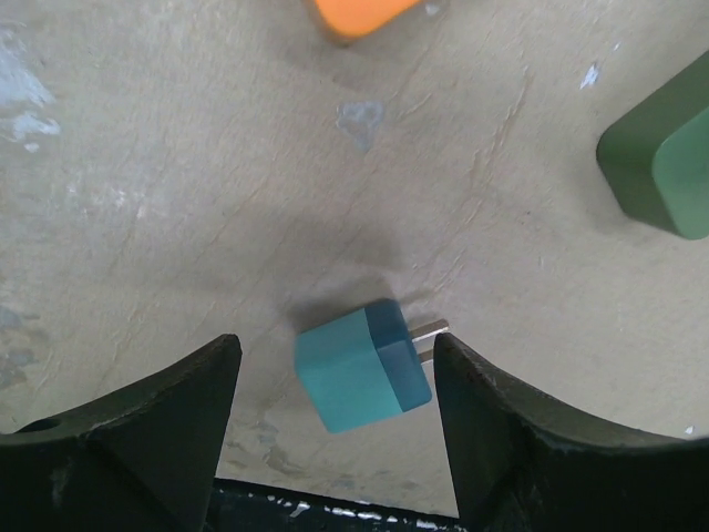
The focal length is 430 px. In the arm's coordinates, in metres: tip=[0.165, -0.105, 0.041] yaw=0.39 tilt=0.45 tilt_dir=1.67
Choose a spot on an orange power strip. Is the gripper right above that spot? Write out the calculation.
Orange power strip: pixel (348, 21)
Where the gripper would land: (328, 299)
Offset right in the image ≈ 0.004 m
Offset up in the image ≈ 0.097 m
Image right, in the arm's axes = (cos(yaw), sin(yaw)) = (cos(0.39), sin(0.39)) = (0.925, 0.380)
Image up, in the arm's axes = (-sin(yaw), cos(yaw)) = (-0.380, 0.925)
Move = offset right × image right + offset up × image up = 0.004 × (0.925, 0.380) + 0.097 × (-0.380, 0.925) = (-0.033, 0.091) m
Target = tip + move = (0.165, -0.105) + (-0.033, 0.091) = (0.132, -0.014) m
Length of the move = √((-0.033)² + 0.091²) = 0.097 m
Lined up (within 0.02 m)? 0.097 ≥ 0.02, so no
